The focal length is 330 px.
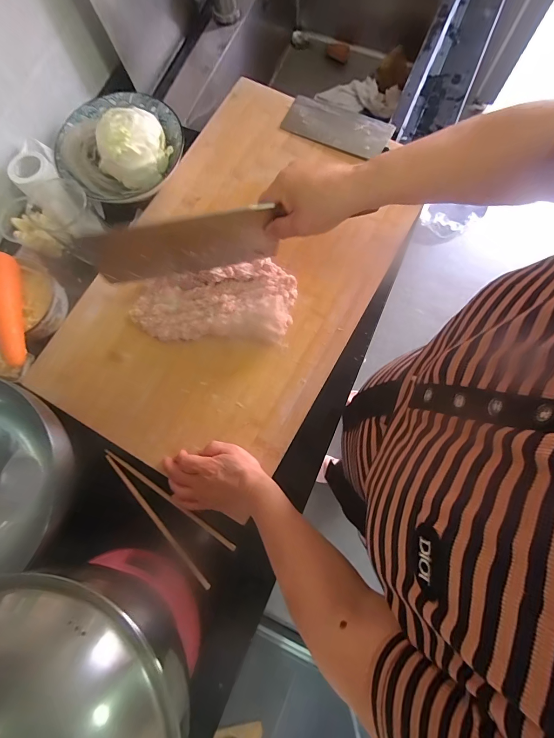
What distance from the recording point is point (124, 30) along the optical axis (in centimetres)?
51.9

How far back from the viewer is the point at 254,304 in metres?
0.47

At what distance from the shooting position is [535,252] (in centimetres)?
115.0

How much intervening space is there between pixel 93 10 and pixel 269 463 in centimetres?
70.1

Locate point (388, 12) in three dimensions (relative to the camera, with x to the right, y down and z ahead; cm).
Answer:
(27.8, -88.6, 82.9)

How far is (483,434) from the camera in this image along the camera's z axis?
0.20 m

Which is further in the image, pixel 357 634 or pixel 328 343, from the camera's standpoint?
pixel 328 343

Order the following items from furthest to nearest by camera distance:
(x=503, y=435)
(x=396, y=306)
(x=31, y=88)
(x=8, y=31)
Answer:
1. (x=396, y=306)
2. (x=31, y=88)
3. (x=8, y=31)
4. (x=503, y=435)

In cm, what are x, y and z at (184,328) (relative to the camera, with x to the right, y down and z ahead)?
(-13.6, -5.9, 48.7)

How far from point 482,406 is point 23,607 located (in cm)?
38.2

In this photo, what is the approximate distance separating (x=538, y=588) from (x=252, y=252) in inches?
15.31

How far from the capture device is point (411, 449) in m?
0.26

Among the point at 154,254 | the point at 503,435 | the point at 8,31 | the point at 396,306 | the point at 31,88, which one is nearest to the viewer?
the point at 503,435

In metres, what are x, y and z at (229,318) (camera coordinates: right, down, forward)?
(-0.068, -0.072, 0.477)

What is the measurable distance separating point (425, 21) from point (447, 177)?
901mm

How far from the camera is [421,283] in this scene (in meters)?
1.27

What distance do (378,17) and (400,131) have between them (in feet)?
1.77

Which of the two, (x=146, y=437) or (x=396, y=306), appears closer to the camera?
(x=146, y=437)

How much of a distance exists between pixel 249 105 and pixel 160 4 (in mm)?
230

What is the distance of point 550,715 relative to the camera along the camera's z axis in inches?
4.88

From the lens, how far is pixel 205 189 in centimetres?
54.8

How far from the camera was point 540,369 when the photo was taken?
0.19 m
